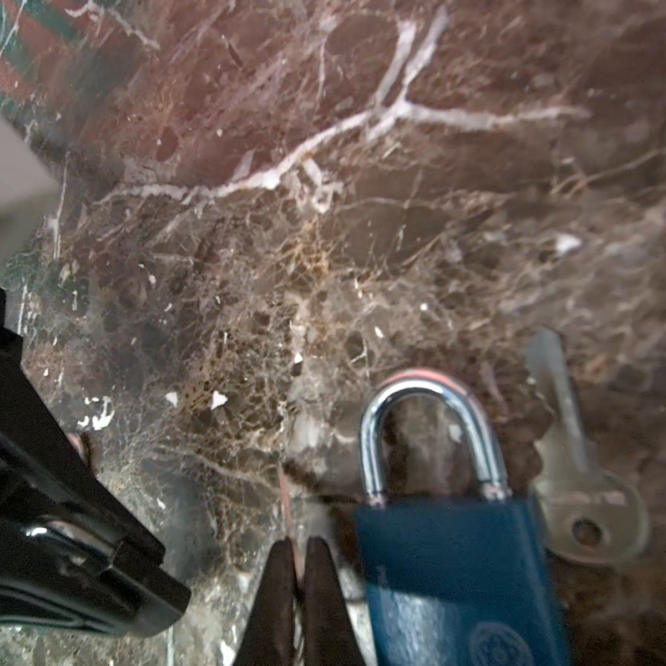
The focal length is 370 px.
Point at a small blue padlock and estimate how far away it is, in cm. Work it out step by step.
Pixel: (459, 588)
Opposite edges: (359, 539), (537, 509)
Size in the image = √((537 − 359)² + (539 − 509)²) = 181 px
Actual size ≈ 3.7 cm
Distance from the camera = focal length × actual size / size in the image = 370 × 3.7 / 181 = 7.6 cm
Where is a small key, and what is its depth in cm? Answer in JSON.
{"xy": [596, 516], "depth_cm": 7.1}
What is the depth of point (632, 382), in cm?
7.0
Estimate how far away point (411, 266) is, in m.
0.099
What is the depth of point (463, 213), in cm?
9.2
